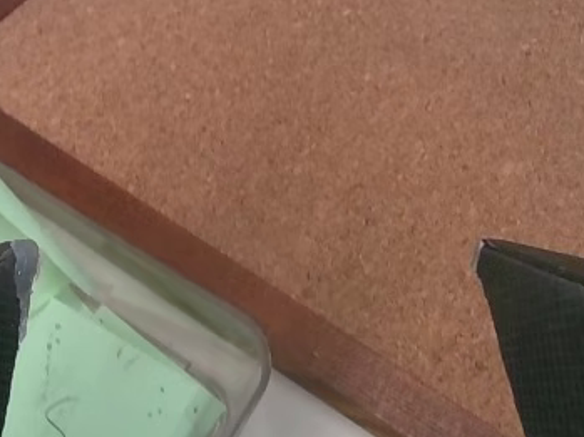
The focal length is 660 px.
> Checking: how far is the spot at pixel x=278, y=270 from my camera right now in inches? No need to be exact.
9 in
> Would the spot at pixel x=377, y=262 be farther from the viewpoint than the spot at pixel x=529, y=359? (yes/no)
Yes
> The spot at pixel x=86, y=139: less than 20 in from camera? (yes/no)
Yes
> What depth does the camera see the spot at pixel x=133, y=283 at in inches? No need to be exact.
8 in
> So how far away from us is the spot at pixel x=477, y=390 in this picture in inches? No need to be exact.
8 in
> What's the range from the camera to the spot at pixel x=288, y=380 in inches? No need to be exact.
8 in
